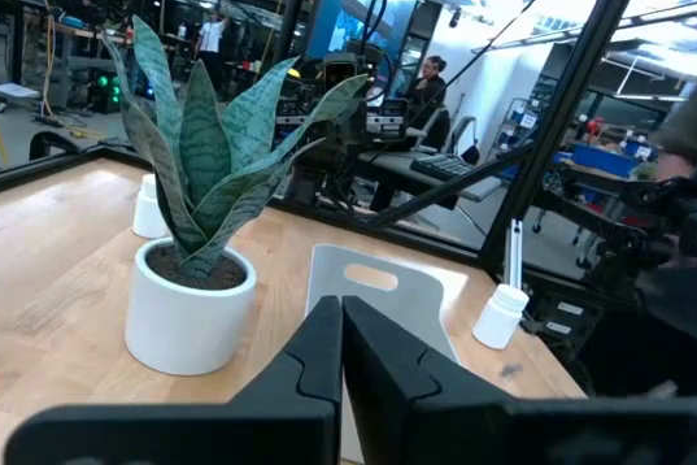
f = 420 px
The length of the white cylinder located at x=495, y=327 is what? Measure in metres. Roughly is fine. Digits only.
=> 0.08
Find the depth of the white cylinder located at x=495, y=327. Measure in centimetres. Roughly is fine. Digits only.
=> 50
